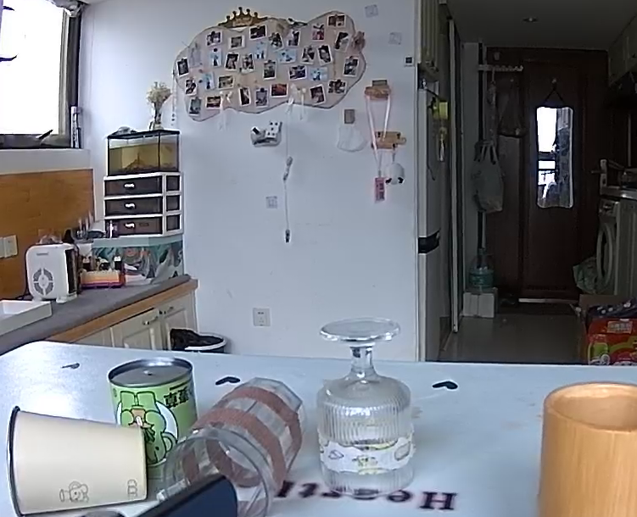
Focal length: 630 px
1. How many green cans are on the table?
one
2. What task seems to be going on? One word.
tidying
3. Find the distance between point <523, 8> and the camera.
11 feet.
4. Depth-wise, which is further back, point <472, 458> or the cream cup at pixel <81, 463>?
Point <472, 458>.
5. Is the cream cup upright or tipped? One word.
tipped
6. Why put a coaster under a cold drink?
to protect the table
